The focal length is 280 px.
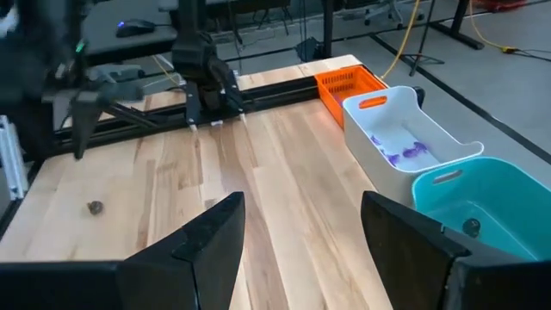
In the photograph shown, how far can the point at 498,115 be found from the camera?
1863 mm

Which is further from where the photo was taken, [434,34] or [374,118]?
[434,34]

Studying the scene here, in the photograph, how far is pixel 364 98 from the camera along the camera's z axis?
50.1 cm

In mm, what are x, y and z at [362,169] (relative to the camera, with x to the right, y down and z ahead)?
(139, 25, 476)

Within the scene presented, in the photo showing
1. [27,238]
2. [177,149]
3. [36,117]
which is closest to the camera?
[36,117]

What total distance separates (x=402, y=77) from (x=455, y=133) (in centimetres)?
76.4

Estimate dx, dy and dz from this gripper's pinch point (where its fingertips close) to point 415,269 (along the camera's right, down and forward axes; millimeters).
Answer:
(24, 11, -39)

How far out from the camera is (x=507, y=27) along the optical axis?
2.872 meters

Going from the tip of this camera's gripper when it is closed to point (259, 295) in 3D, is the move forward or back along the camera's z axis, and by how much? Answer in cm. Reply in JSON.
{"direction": "forward", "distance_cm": 22.8}

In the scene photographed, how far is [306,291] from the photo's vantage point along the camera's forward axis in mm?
337

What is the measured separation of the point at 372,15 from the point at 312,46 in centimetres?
114.2

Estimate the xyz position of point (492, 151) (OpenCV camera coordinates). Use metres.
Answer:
(1.255, -0.020, 1.637)

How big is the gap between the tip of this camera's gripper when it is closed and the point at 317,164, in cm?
38.6

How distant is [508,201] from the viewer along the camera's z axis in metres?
0.361

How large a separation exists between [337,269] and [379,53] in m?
2.751

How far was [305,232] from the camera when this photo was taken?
1.296ft

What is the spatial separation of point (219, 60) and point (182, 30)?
8.9 centimetres

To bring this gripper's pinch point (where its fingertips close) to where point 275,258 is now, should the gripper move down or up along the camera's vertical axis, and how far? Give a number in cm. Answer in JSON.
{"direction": "down", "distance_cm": 12.0}

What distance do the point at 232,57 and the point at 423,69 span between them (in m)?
1.819

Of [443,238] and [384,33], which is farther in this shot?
[384,33]

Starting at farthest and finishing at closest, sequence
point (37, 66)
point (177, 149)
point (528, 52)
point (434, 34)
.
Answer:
point (434, 34) → point (528, 52) → point (177, 149) → point (37, 66)

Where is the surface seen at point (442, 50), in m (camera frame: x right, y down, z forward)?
(1.555, -0.999, 2.646)

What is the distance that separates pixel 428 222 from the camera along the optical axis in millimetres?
76

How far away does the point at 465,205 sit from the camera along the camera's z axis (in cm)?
39.9

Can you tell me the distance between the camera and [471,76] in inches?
88.81

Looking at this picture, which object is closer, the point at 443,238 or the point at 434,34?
the point at 443,238

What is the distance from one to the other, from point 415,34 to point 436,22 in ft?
1.402
